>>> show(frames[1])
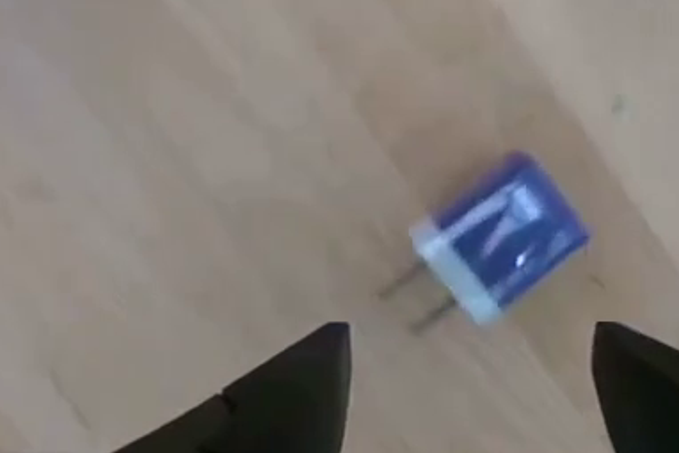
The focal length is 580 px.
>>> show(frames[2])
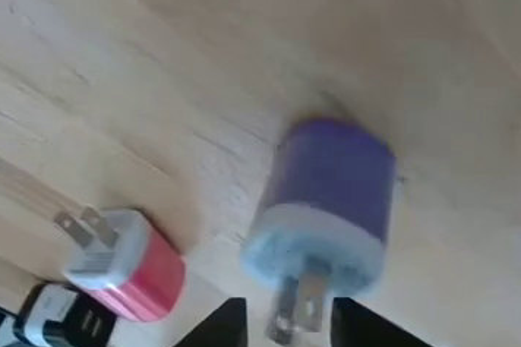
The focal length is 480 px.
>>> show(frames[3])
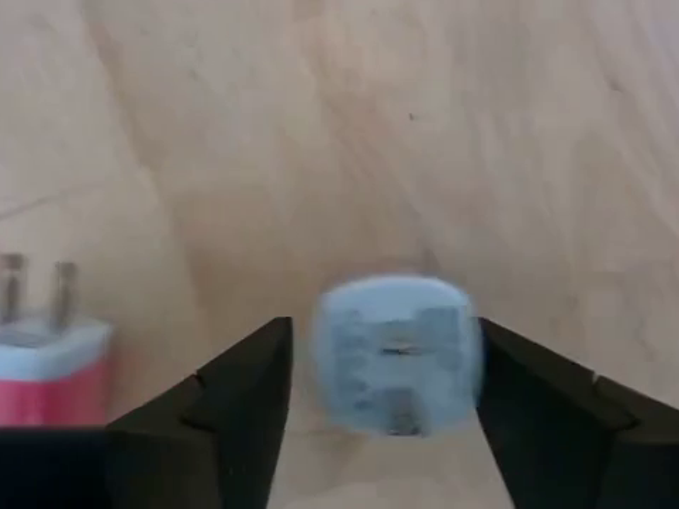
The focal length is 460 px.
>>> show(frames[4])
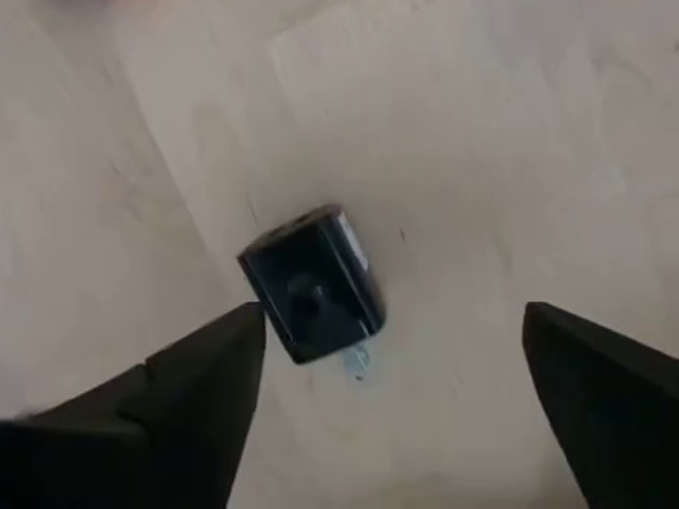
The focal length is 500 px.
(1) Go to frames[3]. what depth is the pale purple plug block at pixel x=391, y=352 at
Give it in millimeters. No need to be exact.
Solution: Approximately 88mm
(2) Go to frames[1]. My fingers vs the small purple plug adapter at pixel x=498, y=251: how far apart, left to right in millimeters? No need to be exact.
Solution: Right 10mm
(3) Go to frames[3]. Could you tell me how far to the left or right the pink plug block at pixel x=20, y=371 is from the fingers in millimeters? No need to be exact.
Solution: Left 75mm
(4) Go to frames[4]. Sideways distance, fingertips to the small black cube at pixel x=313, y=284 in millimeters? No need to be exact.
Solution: Left 20mm
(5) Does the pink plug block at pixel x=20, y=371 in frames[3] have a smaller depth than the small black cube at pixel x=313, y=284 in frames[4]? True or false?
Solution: True
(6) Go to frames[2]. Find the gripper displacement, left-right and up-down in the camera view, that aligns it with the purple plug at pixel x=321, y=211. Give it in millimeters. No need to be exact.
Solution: Right 7mm and up 22mm
